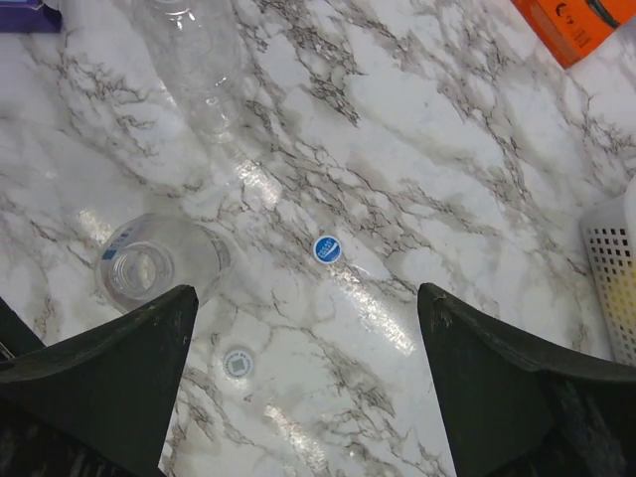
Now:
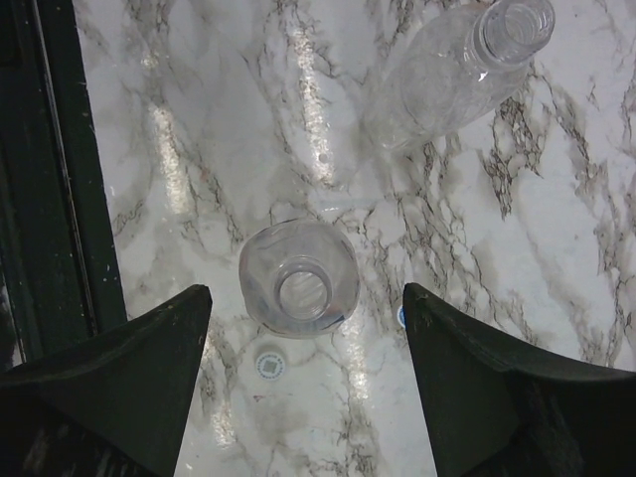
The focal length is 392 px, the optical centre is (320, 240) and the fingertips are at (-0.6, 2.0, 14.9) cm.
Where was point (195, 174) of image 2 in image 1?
[78, 247]
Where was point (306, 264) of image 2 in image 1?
[130, 249]
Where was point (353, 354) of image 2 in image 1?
[303, 312]
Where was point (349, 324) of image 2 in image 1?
[283, 289]
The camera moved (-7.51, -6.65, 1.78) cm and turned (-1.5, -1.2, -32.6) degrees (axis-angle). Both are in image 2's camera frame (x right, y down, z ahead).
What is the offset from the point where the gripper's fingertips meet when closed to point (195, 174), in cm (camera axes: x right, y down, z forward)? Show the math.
Same point in image 1: (78, 247)
Lens distortion: small
Corrected for the turn = (78, 247) rotated by (1.5, 1.2, 32.6) degrees = (125, 109)
Disparity in x = 125 − 195 = -70 px
Pixels from centre = 125 − 320 = -195 px
Depth = (focal length × move right − pixels from centre × move ahead) ÷ disparity = (392 × (-7.51) − (-195) × 1.78) ÷ (-70) = (-2943.92 − (-347.1)) ÷ (-70) = -2596.82 ÷ (-70) = 37.1 cm
Right of the camera = (x − centre x) × depth ÷ focal length = (195 − 320) × 37.1 ÷ 392 = -11.8 cm
Down from the camera = (y − centre y) × depth ÷ focal length = (174 − 240) × 37.1 ÷ 392 = -6.2 cm
From the fingertips = (right, down, depth) − fingertips = (-11.8, -6.2, 37.1) − (-0.6, 2.0, 14.9) = (-11.2, -8.2, 22.2) cm
Between the fingers? no
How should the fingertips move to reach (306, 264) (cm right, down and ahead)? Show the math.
Same point in image 1: (130, 249)
Lens distortion: small
Corrected for the turn = (130, 249) rotated by (1.5, 1.2, 32.6) degrees = (167, 138)
Disparity in x = 167 − 306 = -139 px
Pixels from centre = 167 − 320 = -153 px
Depth = (focal length × move right − pixels from centre × move ahead) ÷ disparity = (392 × (-7.51) − (-153) × 1.78) ÷ (-139) = (-2943.92 − (-272.34)) ÷ (-139) = -2671.58 ÷ (-139) = 19.2 cm
Right of the camera = (x − centre x) × depth ÷ focal length = (306 − 320) × 19.2 ÷ 392 = -0.7 cm
Down from the camera = (y − centre y) × depth ÷ focal length = (264 − 240) × 19.2 ÷ 392 = 1.2 cm
From the fingertips = (right, down, depth) − fingertips = (-0.7, 1.2, 19.2) − (-0.6, 2.0, 14.9) = (-0.1, -0.8, 4.3) cm
Between the fingers? no
